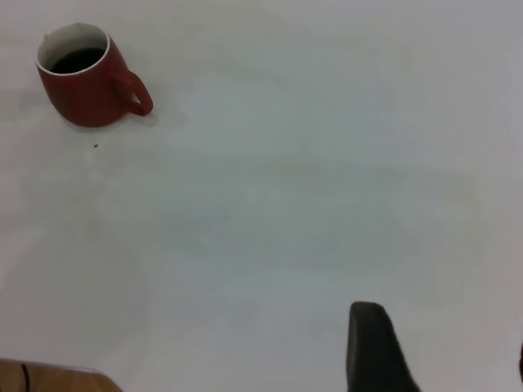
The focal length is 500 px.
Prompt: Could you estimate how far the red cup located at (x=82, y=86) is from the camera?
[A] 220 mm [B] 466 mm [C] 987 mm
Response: B

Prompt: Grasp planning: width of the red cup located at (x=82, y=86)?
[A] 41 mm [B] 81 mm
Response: B

